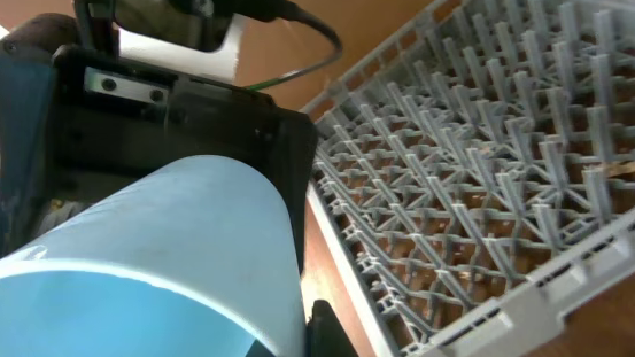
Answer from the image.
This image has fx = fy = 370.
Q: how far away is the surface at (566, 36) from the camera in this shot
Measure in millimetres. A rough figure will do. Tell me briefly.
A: Depth: 523 mm.
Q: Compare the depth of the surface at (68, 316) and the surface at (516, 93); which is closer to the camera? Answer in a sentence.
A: That would be the surface at (68, 316).
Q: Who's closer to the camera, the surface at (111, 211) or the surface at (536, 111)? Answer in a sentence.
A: The surface at (111, 211) is closer.
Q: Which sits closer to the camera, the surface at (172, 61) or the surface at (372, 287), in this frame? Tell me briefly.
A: The surface at (172, 61), by the look of it.
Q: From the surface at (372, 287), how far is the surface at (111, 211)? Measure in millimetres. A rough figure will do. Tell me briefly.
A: ~453 mm
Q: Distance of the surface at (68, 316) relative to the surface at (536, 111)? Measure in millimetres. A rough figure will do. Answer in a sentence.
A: It comes to 552 mm.
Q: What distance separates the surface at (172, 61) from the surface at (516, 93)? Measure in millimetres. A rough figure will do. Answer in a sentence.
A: I'd say 515 mm.
